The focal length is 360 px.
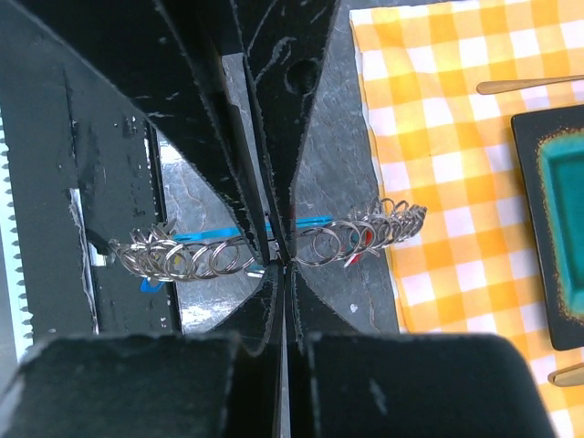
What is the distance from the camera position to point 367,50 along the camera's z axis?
0.314 meters

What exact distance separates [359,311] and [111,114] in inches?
10.73

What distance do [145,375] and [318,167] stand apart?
293mm

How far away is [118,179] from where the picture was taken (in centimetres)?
30.0

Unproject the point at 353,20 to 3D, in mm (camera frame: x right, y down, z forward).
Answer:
(56, -178, 316)

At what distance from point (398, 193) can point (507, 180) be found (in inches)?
4.16

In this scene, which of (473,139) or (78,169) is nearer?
(78,169)

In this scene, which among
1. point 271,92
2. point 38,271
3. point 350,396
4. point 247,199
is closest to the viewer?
point 350,396

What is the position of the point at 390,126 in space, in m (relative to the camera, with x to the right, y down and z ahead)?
(0.088, -0.083, 0.316)

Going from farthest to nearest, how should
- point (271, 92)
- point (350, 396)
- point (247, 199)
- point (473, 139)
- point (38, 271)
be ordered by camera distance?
1. point (473, 139)
2. point (38, 271)
3. point (247, 199)
4. point (271, 92)
5. point (350, 396)

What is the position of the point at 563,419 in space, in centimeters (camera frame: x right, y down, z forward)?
(24.6, 18.0, 32.0)

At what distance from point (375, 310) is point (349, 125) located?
0.546 feet

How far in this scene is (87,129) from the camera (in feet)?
0.981

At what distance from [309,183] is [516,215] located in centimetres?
19.1

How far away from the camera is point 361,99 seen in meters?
0.318

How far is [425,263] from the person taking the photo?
0.313 meters

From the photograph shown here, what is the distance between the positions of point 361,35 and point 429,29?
0.064 meters

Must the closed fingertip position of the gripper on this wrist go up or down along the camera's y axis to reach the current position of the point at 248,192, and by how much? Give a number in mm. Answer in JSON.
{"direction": "up", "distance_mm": 29}

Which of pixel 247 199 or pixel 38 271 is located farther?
pixel 38 271

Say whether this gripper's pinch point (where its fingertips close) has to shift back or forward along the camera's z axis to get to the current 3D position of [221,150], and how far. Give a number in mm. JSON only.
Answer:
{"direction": "back", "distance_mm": 58}

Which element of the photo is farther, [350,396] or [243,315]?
[243,315]

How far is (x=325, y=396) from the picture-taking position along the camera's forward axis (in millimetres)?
31

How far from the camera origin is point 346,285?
313mm

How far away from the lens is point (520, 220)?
0.324 meters

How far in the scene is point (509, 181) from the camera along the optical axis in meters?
0.324

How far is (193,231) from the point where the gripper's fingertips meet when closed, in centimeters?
17.6

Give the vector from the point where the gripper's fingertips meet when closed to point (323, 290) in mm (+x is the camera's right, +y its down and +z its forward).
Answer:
(31, 41, 162)
